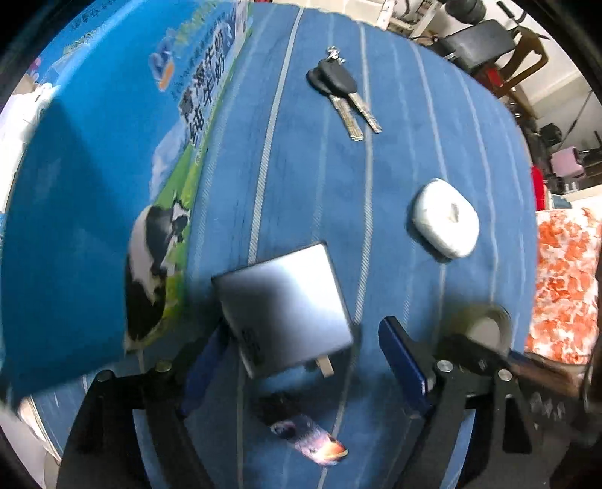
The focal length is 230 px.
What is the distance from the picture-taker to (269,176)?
13.4 cm

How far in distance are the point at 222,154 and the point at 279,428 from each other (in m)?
0.182

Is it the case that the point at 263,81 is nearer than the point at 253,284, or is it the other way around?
the point at 253,284

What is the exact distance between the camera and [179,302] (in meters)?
0.114

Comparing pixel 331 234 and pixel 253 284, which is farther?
pixel 331 234

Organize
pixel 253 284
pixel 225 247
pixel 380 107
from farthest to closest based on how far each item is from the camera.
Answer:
pixel 380 107, pixel 225 247, pixel 253 284

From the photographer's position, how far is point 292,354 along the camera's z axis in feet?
0.342

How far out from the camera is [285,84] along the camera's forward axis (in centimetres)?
13.9

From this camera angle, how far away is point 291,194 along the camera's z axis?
0.136 meters

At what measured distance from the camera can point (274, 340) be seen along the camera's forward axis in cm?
10.3

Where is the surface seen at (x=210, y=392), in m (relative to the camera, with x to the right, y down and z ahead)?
(-0.058, 0.087, 0.120)

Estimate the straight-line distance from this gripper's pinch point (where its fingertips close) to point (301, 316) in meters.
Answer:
0.025

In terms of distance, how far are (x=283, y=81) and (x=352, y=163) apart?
86 mm

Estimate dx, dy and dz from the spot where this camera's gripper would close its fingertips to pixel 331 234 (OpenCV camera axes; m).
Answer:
(0.017, -0.048, 0.007)

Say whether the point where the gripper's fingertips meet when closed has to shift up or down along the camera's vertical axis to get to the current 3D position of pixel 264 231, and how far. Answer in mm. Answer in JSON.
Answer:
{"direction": "up", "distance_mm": 49}

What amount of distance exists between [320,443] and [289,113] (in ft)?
0.758

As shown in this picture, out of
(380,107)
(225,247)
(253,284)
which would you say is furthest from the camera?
(380,107)

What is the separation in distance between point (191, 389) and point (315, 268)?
7.6cm

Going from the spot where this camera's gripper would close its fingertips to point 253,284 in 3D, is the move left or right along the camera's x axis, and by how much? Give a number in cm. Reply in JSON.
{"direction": "left", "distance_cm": 2.3}

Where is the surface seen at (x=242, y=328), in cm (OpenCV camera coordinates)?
(-2.8, 3.4, 10.2)

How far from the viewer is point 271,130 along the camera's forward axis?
0.136m

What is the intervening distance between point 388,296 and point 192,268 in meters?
0.123

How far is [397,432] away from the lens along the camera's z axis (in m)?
0.137

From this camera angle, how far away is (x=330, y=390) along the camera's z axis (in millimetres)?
132

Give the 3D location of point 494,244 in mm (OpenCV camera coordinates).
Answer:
(179, -10, 160)

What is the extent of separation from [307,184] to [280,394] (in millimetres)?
132

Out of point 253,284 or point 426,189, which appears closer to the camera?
point 253,284
